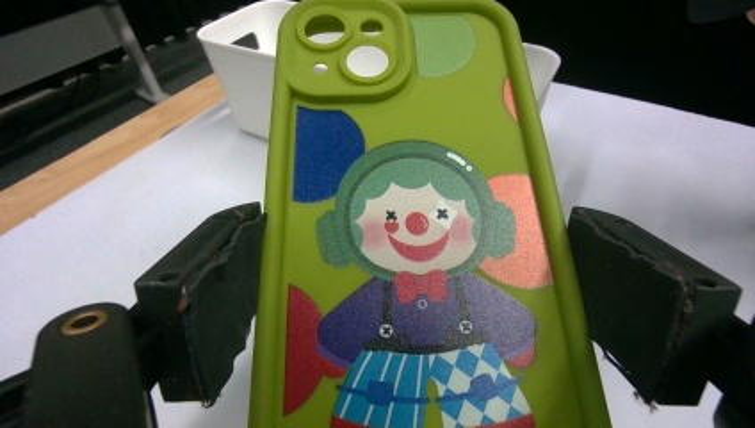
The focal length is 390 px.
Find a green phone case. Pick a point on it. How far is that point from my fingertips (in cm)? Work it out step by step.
Where the fingertips would meet: at (410, 240), depth ≈ 11.4 cm
Green phone case: at (422, 332), depth ≈ 8.0 cm
Ahead = object depth − fingertip depth = 8.0 − 11.4 = -3.4 cm
Right of the fingertips ≈ 0.0 cm
Down from the fingertips ≈ 1.7 cm
Total distance = √(ahead² + right² + down²) = √((-3.4)² + 0.0² + 1.7²) = 3.8 cm
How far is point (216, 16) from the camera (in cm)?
225.4
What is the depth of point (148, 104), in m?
1.671
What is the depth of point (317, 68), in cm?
10.2
